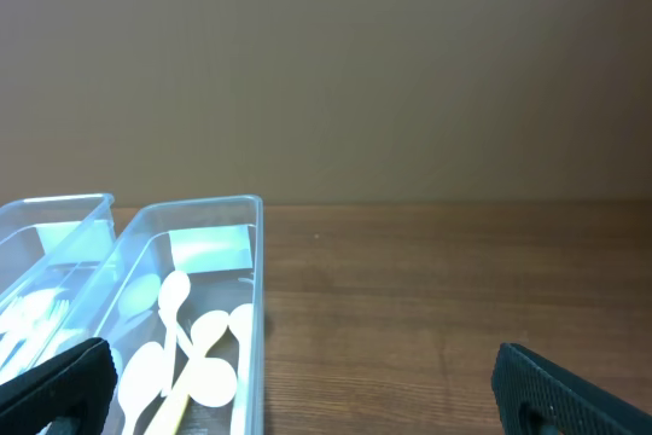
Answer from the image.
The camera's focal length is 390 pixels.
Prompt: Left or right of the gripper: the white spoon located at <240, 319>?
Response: It's left for the white spoon located at <240, 319>.

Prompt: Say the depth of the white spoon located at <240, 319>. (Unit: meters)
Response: Around 0.377 meters.

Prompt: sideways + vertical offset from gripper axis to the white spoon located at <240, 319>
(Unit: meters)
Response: The gripper should go 0.062 meters left and 0.176 meters down.

